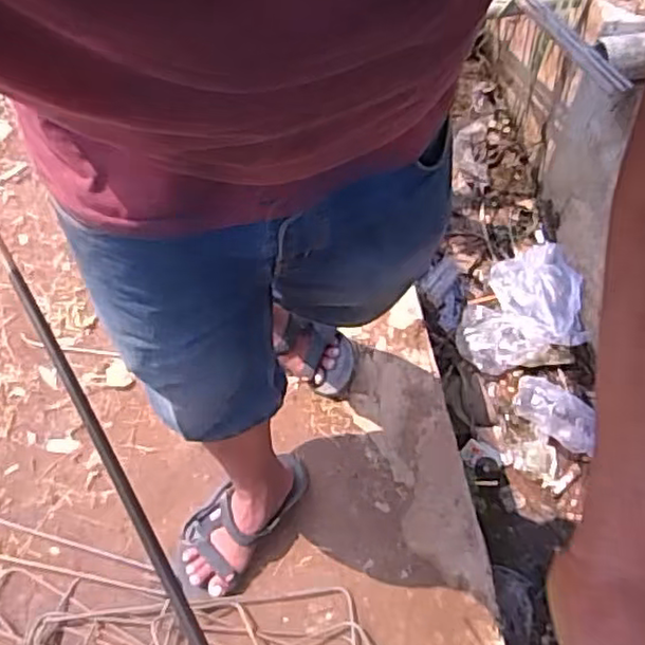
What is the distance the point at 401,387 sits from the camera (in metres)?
1.238

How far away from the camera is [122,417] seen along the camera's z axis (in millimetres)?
1209

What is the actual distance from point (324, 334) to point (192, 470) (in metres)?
0.330

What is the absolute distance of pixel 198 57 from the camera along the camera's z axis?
259 millimetres

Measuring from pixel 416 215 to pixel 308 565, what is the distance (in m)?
0.729

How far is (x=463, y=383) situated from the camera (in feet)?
5.895

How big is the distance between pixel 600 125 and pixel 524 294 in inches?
18.07

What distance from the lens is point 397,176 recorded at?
0.572m

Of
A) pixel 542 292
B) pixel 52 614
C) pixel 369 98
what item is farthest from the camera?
pixel 542 292

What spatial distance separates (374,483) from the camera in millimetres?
1180

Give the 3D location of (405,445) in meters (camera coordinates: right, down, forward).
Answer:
(0.144, 0.214, 1.194)

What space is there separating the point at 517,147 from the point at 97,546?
5.274ft

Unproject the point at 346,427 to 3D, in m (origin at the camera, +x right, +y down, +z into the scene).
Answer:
(0.042, 0.186, 1.219)

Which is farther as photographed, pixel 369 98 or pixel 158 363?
pixel 158 363

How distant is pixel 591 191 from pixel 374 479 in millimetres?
1008

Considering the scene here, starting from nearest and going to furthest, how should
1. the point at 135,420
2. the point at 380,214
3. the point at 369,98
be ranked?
the point at 369,98 < the point at 380,214 < the point at 135,420

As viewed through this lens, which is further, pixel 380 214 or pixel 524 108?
pixel 524 108

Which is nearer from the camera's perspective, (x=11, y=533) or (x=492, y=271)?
(x=11, y=533)

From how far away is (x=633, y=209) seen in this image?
10.77 inches

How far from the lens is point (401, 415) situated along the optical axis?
121.7 cm

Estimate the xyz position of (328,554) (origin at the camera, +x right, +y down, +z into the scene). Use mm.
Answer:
(10, 384, 1140)

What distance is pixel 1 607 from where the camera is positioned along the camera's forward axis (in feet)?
3.523

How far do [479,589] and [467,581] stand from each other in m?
0.022
